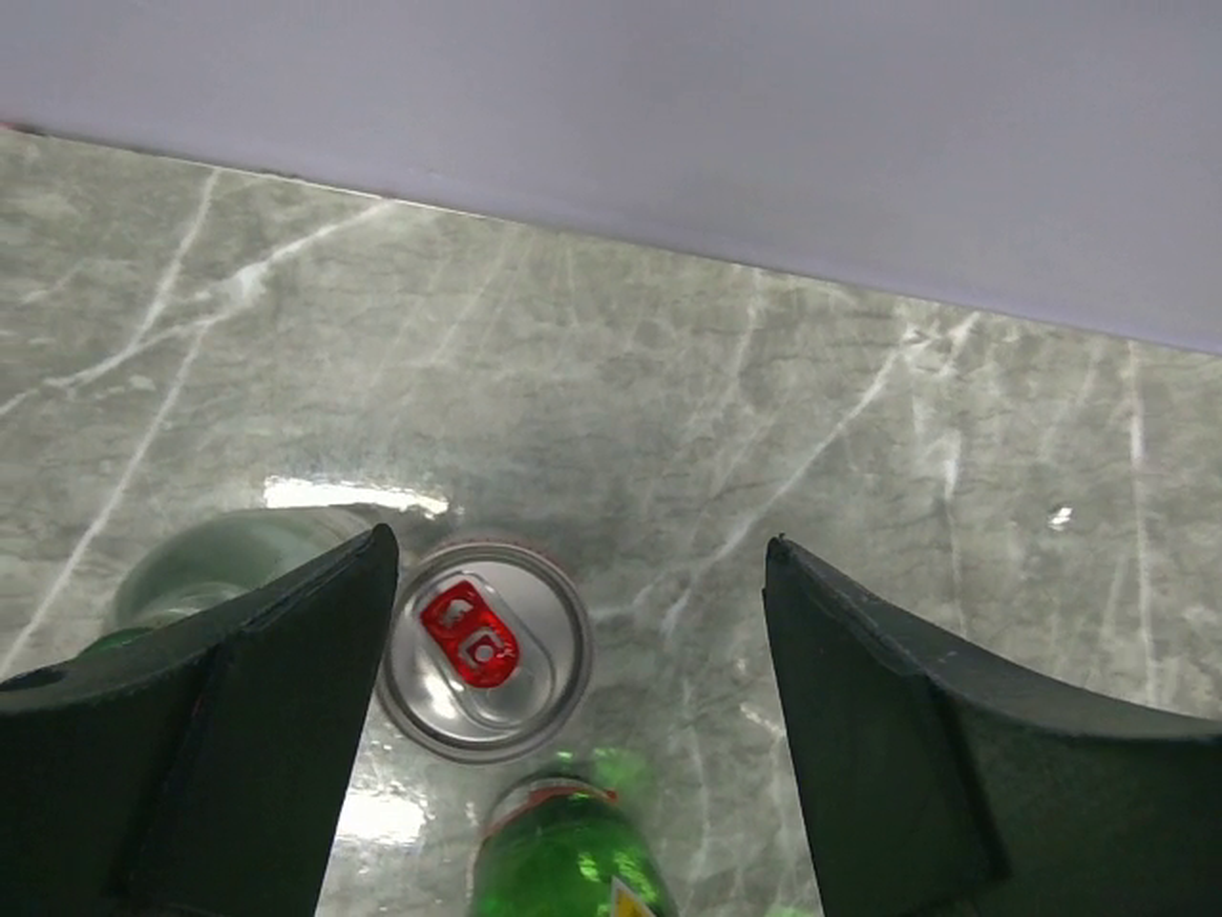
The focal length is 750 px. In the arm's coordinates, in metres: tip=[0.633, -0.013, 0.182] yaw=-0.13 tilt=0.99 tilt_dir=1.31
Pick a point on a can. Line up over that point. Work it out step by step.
Can: at (489, 648)
Spot straight below the gripper: (521, 544)
Error right in the image ≈ -0.016 m
Error up in the image ≈ -0.022 m
Image right, in the arm's axes = (cos(yaw), sin(yaw)) = (cos(-0.13), sin(-0.13)) = (0.992, -0.130)
Image up, in the arm's axes = (-sin(yaw), cos(yaw)) = (0.130, 0.992)
Move = error right × image right + error up × image up = -0.016 × (0.992, -0.130) + (-0.022) × (0.130, 0.992) = (-0.019, -0.020) m
Target = tip + move = (0.633, -0.013) + (-0.019, -0.020) = (0.614, -0.033) m
Length of the move = √((-0.019)² + (-0.020)²) = 0.028 m
Lined up already (within 0.02 m)? 0.028 ≥ 0.02, so no
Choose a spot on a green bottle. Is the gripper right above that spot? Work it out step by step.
Green bottle: at (562, 854)
Spot straight below the gripper: (521, 544)
Error right in the image ≈ 0.010 m
Error up in the image ≈ -0.099 m
Image right, in the arm's axes = (cos(yaw), sin(yaw)) = (cos(-0.13), sin(-0.13)) = (0.992, -0.130)
Image up, in the arm's axes = (-sin(yaw), cos(yaw)) = (0.130, 0.992)
Move = error right × image right + error up × image up = 0.010 × (0.992, -0.130) + (-0.099) × (0.130, 0.992) = (-0.003, -0.100) m
Target = tip + move = (0.633, -0.013) + (-0.003, -0.100) = (0.630, -0.113) m
Length of the move = √((-0.003)² + (-0.100)²) = 0.100 m
Lined up (within 0.02 m)? 0.100 ≥ 0.02, so no
